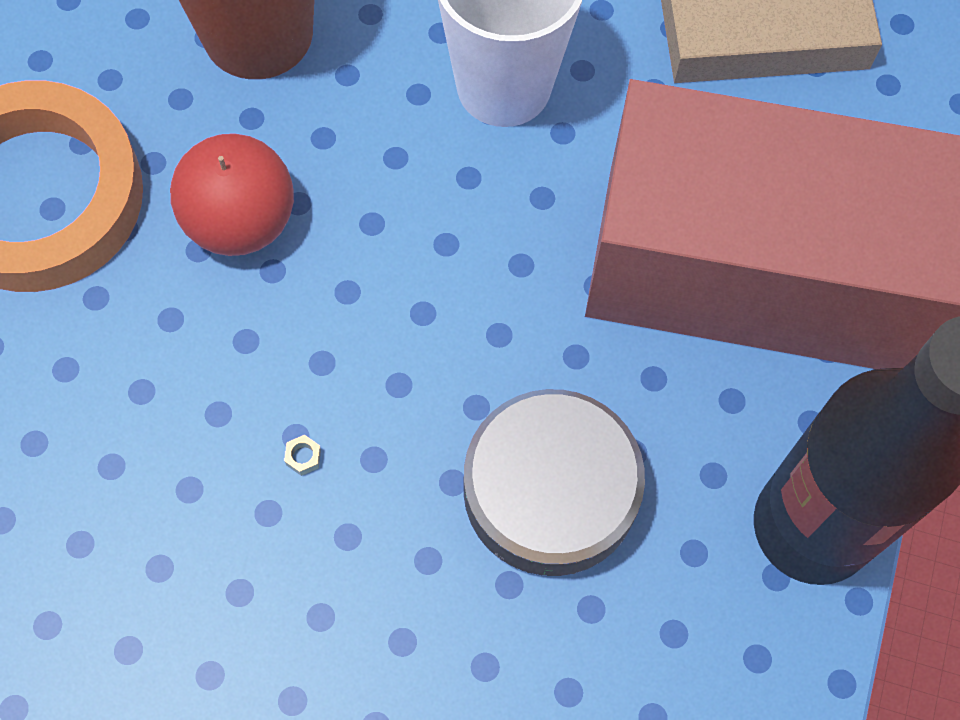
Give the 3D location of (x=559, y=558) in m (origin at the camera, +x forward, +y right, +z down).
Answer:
(0.666, 0.036, 0.091)

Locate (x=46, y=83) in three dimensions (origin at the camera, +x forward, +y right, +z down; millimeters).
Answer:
(759, -226, -144)

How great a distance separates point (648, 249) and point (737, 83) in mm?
181

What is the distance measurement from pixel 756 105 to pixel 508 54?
12.0 centimetres

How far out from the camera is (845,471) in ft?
1.86

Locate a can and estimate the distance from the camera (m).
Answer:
(553,482), 0.677 m

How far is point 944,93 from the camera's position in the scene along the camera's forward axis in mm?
793

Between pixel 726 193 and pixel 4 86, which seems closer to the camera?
pixel 726 193

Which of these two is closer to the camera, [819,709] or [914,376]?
[914,376]

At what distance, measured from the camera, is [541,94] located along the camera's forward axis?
29.82 inches

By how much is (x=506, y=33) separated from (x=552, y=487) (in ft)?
0.85

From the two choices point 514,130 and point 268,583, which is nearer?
point 268,583

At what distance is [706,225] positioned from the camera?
0.66 m

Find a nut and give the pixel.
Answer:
(296, 446)

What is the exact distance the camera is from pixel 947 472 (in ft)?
1.82

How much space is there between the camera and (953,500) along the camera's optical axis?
155.0 cm

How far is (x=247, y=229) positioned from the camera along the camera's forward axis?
2.338 feet

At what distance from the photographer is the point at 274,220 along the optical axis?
720mm

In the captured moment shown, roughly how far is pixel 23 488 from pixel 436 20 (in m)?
0.33
